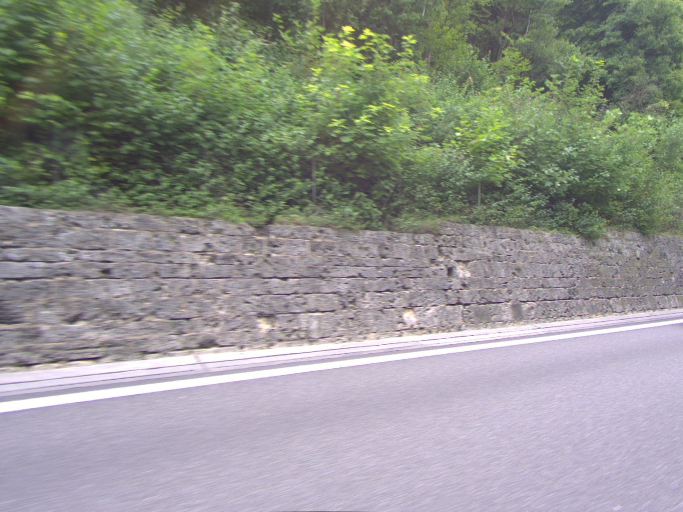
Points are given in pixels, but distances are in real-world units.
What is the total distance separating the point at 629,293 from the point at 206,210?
13.4 m

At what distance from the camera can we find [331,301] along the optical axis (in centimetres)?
747

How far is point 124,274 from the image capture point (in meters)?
5.75

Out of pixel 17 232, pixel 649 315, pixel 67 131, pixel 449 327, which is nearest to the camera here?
pixel 17 232

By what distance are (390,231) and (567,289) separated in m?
6.20

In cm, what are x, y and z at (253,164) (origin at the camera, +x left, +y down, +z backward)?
(164, -163, -775)

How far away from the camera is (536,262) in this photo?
1129 cm

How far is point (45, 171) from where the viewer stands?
584cm

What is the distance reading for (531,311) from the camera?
10629 millimetres

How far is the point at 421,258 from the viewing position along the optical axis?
9.00m

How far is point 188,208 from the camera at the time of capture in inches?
264

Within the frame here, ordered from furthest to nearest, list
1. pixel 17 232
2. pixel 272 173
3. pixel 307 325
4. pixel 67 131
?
1. pixel 272 173
2. pixel 307 325
3. pixel 67 131
4. pixel 17 232

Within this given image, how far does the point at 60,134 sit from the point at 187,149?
6.43 feet

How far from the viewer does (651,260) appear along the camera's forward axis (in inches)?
602

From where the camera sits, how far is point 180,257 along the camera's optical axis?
20.3ft

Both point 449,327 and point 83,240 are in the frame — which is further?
point 449,327

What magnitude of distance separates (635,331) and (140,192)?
10934mm

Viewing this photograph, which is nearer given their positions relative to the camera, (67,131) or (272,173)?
(67,131)

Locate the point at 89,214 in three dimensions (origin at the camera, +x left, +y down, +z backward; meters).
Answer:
(3.48, -0.55, -5.65)

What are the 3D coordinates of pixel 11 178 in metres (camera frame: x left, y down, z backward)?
(4.46, -1.00, -5.50)

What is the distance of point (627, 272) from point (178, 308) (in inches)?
559

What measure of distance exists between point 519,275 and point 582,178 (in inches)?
171

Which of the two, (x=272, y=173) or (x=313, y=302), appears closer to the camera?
(x=313, y=302)
